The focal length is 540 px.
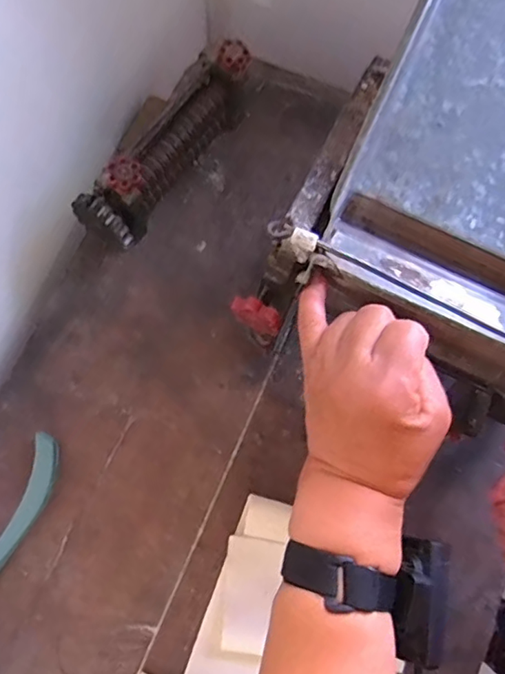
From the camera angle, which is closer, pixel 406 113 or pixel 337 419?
pixel 337 419

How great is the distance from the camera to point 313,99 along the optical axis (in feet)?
2.283

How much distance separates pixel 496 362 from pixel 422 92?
189 millimetres

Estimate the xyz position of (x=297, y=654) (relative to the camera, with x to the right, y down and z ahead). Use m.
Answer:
(0.023, 0.161, 0.260)

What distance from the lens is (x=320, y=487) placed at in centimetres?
30.0

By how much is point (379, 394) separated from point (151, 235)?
1.387ft

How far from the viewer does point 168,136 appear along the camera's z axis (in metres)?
0.601

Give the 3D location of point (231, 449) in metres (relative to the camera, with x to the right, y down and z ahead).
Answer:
(-0.021, 0.117, 0.544)

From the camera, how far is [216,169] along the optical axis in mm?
661

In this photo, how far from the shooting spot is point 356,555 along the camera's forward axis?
28.0 cm

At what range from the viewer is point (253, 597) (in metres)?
0.482

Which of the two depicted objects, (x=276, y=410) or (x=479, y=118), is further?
(x=276, y=410)

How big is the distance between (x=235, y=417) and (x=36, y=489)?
205 millimetres

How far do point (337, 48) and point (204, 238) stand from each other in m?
0.435

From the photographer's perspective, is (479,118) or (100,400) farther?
(100,400)

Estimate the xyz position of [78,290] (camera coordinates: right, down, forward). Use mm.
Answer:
(-192, -48, 600)

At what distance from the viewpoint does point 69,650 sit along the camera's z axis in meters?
0.467

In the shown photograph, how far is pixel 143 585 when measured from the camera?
0.493 m

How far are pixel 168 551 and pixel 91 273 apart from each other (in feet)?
1.021

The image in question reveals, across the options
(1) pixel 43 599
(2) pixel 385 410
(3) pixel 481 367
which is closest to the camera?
(2) pixel 385 410

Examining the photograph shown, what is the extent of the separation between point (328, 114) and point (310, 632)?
59.6cm

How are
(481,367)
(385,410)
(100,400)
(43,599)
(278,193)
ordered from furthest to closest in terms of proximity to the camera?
(278,193), (100,400), (43,599), (481,367), (385,410)

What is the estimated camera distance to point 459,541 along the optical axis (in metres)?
0.533
